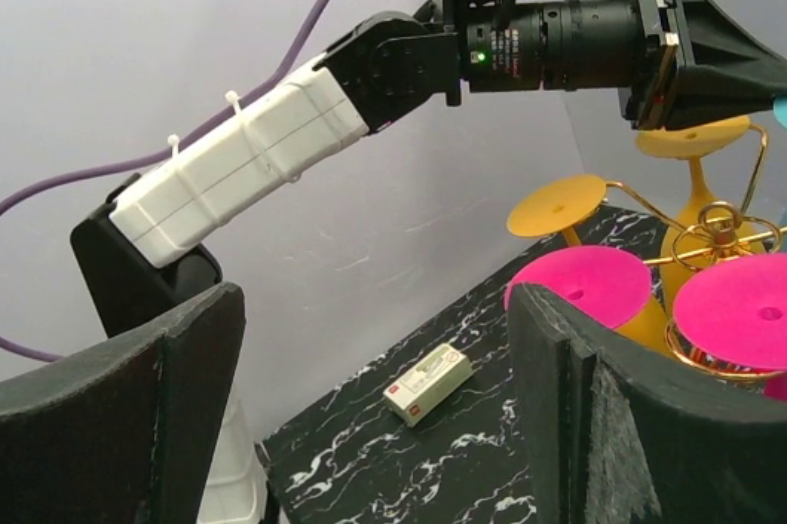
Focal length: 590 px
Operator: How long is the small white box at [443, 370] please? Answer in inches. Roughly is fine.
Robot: Around 5 inches, longest side.
